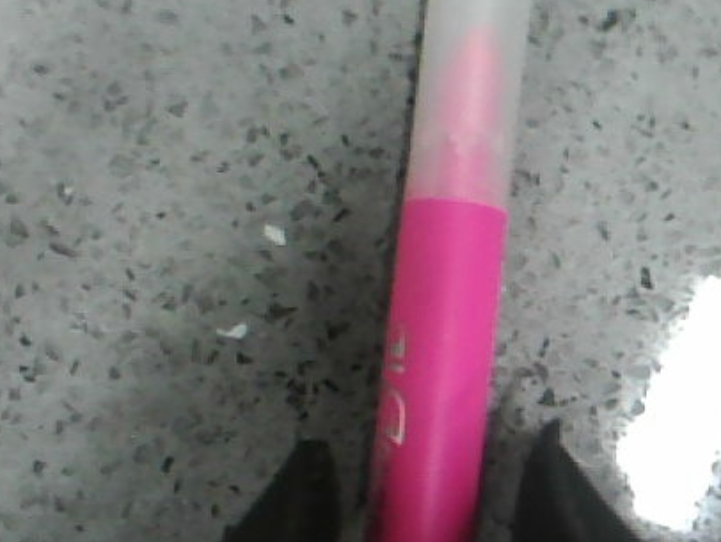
How far does the spot at pixel (134, 377) lie from the point of view of this shot?
About 134 mm from the camera.
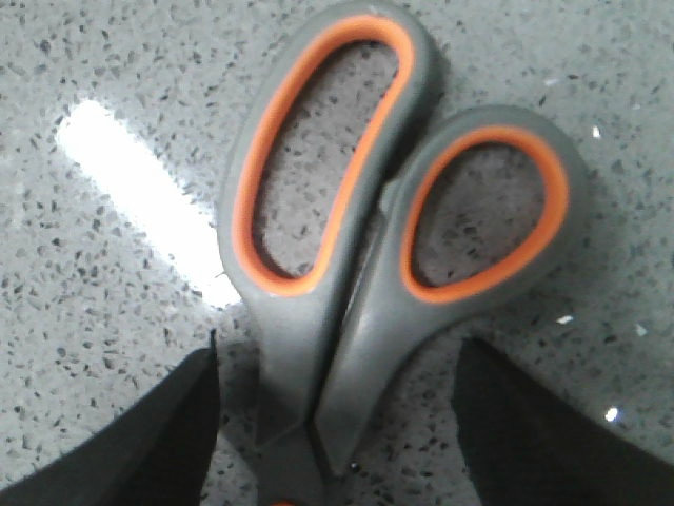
How far does the spot at pixel (200, 61) lie from the point of view of this shot?
About 123 mm from the camera.
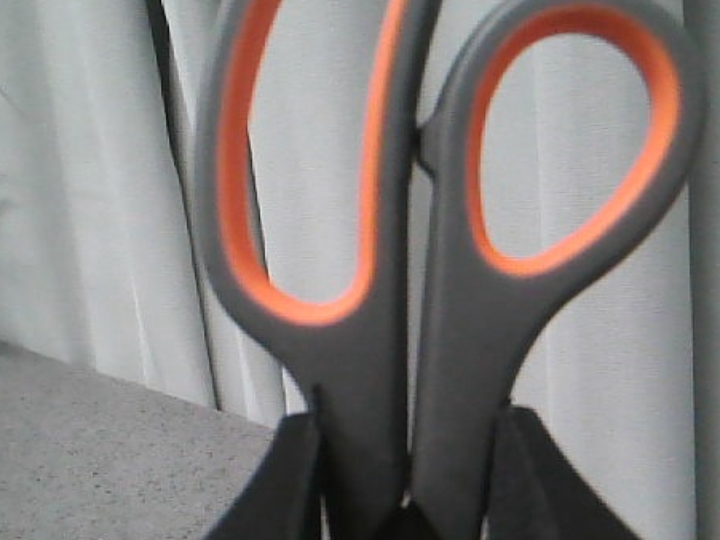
How far does the spot at pixel (696, 294) lie from the point of view of this shot?
About 364 mm from the camera.
